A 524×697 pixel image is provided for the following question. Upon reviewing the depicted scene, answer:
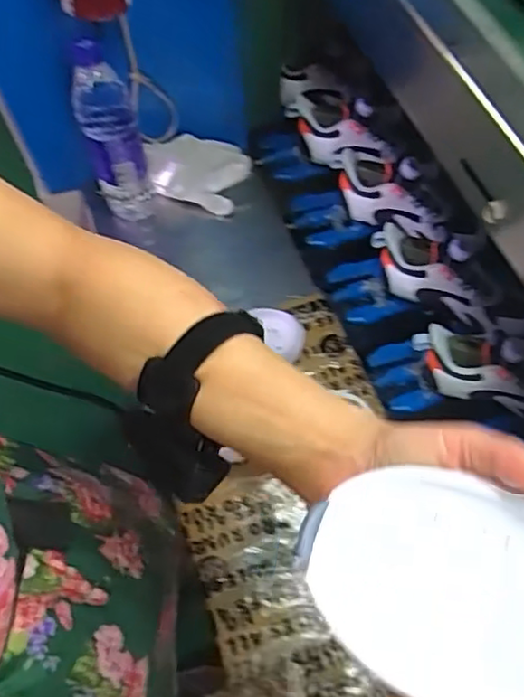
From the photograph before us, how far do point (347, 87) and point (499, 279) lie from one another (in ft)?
1.340

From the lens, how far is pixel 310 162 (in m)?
0.948

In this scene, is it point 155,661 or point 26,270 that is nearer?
point 26,270

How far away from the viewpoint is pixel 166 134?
87.0cm

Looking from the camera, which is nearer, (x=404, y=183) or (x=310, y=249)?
(x=404, y=183)

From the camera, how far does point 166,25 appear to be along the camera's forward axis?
871 millimetres

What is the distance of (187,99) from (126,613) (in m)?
0.754

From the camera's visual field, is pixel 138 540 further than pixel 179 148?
No

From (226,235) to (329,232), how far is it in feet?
0.463

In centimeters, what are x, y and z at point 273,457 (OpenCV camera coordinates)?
(1.0, 5.8, 32.7)

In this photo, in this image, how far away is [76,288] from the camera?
0.365m

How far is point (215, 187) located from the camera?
85.9 cm

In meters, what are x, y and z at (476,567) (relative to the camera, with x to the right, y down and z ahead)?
(0.090, 0.091, 0.240)

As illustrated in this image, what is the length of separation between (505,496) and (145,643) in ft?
1.001

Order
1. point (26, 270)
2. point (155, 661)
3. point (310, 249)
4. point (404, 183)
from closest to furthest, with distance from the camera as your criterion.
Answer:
point (26, 270) → point (155, 661) → point (404, 183) → point (310, 249)

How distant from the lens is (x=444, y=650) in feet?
0.768

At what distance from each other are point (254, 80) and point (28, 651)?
2.862 ft

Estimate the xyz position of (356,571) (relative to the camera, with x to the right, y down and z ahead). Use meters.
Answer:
(0.041, 0.093, 0.249)

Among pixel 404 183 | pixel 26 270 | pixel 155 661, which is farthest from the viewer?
pixel 404 183

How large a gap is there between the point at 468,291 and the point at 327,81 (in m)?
0.427

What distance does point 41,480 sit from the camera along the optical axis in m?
0.441

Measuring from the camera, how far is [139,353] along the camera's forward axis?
0.365m

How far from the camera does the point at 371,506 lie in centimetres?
25.3
